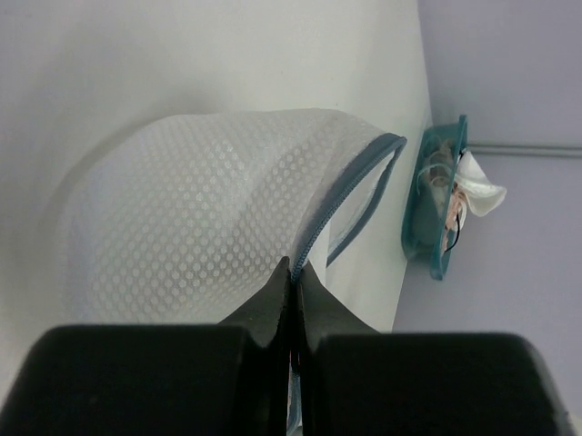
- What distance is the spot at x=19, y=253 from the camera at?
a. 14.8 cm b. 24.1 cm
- a
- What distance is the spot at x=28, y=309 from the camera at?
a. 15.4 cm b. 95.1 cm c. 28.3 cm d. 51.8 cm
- a
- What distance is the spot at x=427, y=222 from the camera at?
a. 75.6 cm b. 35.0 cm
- a
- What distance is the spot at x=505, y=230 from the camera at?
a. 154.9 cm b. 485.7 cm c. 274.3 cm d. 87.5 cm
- d
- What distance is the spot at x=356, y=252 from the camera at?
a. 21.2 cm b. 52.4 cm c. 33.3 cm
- b
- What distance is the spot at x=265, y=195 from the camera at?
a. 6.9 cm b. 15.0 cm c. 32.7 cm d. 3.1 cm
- b
